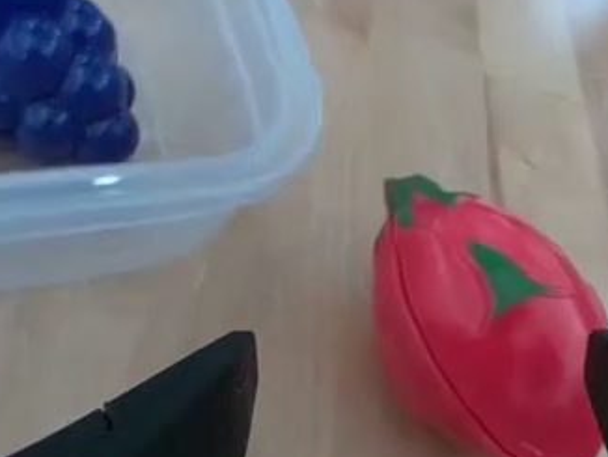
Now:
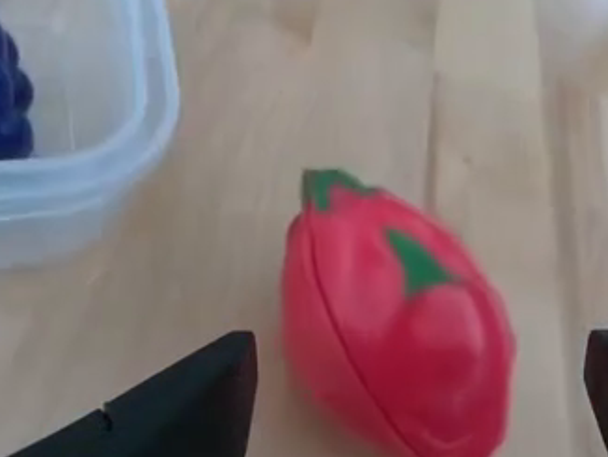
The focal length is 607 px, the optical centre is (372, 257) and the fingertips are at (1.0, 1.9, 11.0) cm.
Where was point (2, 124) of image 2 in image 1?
[116, 125]
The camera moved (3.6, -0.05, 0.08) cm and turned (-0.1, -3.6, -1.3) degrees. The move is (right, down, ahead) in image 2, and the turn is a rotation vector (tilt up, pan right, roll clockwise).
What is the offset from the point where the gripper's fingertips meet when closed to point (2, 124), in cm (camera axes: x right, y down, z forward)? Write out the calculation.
In image 1: (116, 125)
Lens distortion: small
With the camera's turn undone = (116, 125) rotated by (0.1, 3.6, 1.3) degrees = (163, 122)
Disparity in x = 163 - 2 = 161 px
Pixels from centre = 163 - 372 = -209 px
Depth = (focal length × move right - pixels from centre × move ahead) / disparity = (607 × 3.6 - (-209) × 0.08) / 161 = (2185.2 - (-16.72)) / 161 = 2201.92 / 161 = 13.7 cm
Right of the camera = (x - centre x) × depth / focal length = (2 - 372) × 13.7 / 607 = -8.4 cm
Down from the camera = (y - centre y) × depth / focal length = (124 - 257) × 13.7 / 607 = -3.0 cm
Offset = (right, down, depth) - fingertips = (-8.4, -3.0, 13.7) - (1.0, 1.9, 11.0) = (-9.4, -4.9, 2.7) cm
Between the fingers? no
